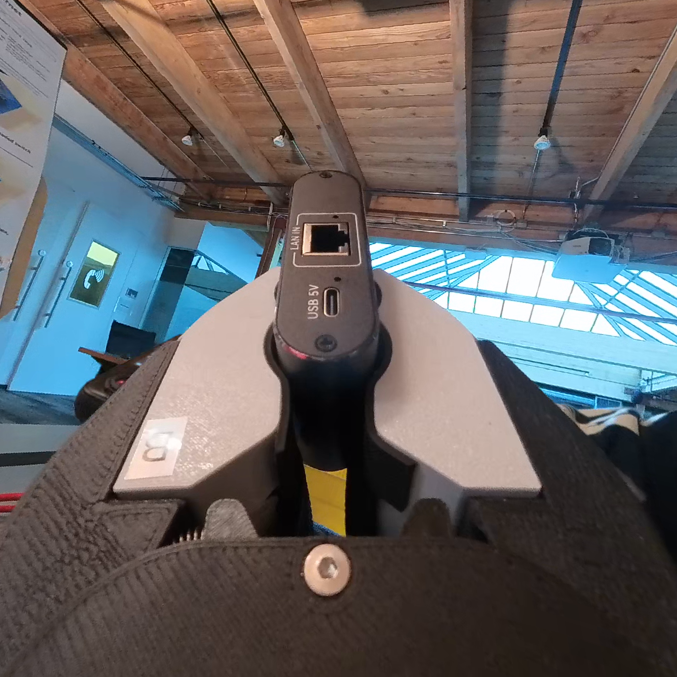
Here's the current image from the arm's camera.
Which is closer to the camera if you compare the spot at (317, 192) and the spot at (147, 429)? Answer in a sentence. Measured from the camera, the closer of the spot at (317, 192) and the spot at (147, 429) is the spot at (147, 429).
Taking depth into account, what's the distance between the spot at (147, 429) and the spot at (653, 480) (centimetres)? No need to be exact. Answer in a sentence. The straight-line distance between the spot at (147, 429) and the spot at (653, 480) is 41 centimetres.
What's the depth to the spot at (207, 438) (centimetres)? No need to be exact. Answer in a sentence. The spot at (207, 438) has a depth from the camera of 7 centimetres.
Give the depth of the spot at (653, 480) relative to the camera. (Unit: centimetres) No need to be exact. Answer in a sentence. The distance from the camera to the spot at (653, 480) comes out to 34 centimetres.
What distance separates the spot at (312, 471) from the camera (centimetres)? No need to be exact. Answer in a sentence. The distance from the camera to the spot at (312, 471) is 47 centimetres.
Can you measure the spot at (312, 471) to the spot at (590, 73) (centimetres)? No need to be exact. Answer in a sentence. The spot at (590, 73) lies at a distance from the spot at (312, 471) of about 343 centimetres.
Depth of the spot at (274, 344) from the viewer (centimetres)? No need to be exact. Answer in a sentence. In this image, the depth of the spot at (274, 344) is roughly 9 centimetres.
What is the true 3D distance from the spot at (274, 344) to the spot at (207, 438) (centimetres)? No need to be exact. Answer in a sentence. The spot at (207, 438) lies at a distance from the spot at (274, 344) of about 3 centimetres.
